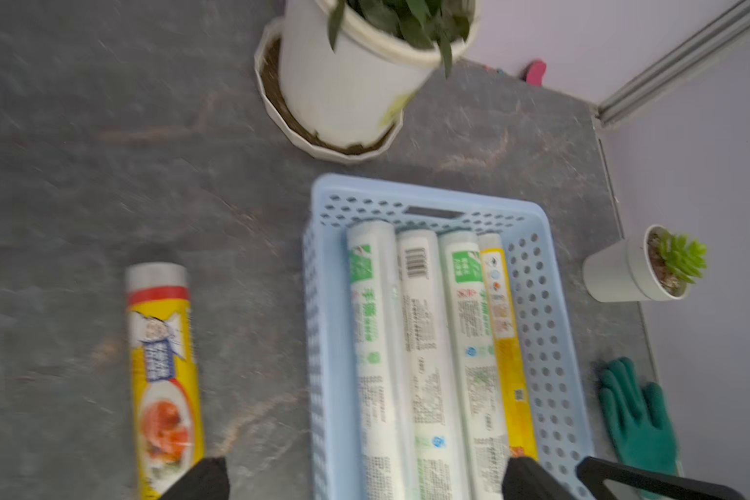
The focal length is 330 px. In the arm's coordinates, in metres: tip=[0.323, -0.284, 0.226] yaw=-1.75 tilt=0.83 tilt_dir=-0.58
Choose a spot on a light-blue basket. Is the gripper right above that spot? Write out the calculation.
Light-blue basket: at (347, 200)
Where the gripper would land: (260, 419)
Gap right in the picture ≈ 0.050 m
Gap up in the picture ≈ 0.168 m
Picture right, in the arm's axes = (cos(yaw), sin(yaw)) = (cos(-1.75), sin(-1.75)) = (-0.178, -0.984)
Picture up, in the arm's axes = (-sin(yaw), cos(yaw)) = (0.984, -0.178)
Move = gap right × picture right + gap up × picture up = 0.050 × (-0.178, -0.984) + 0.168 × (0.984, -0.178) = (0.156, -0.079) m
Target = tip + move = (0.323, -0.284) + (0.156, -0.079) = (0.479, -0.363) m
Distance to move = √(0.156² + (-0.079)²) = 0.175 m
Lined up (within 0.02 m)? 0.175 ≥ 0.02, so no
